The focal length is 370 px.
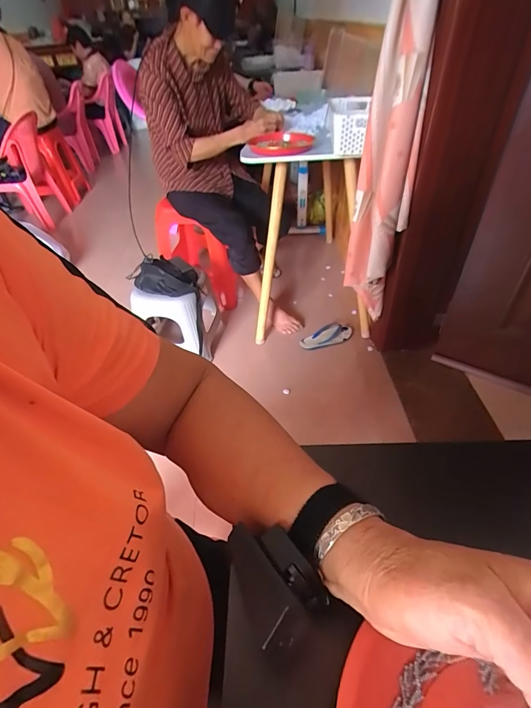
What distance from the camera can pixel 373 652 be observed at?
21.8 cm

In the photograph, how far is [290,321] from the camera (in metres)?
1.662

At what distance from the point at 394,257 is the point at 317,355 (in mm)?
527

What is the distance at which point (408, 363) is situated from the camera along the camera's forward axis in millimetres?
1471

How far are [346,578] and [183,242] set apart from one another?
6.371 feet

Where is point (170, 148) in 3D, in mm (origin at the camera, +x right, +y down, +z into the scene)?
(-339, -737, 1313)

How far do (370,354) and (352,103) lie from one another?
2.990ft

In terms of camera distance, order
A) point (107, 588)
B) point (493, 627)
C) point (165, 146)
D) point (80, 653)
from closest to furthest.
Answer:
point (493, 627) < point (80, 653) < point (107, 588) < point (165, 146)

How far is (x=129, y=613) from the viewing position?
0.695ft

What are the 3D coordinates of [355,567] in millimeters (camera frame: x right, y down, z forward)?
(48, 114, 195)

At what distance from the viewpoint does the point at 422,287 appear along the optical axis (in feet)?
4.702

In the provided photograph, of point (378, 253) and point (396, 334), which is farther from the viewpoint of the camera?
point (396, 334)

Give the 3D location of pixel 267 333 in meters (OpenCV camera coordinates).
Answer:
(0.011, -0.097, 1.720)

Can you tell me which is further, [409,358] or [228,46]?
[409,358]

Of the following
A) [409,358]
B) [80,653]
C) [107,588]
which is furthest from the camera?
[409,358]

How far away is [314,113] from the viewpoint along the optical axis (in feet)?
5.078

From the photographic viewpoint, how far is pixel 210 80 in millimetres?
1313

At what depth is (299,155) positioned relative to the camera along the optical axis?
1.155 meters

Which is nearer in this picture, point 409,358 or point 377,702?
point 377,702

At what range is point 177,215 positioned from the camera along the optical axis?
1491 millimetres

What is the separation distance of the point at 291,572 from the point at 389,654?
3.48 inches

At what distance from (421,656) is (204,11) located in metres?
1.592

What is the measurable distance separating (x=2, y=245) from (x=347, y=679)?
11.98 inches
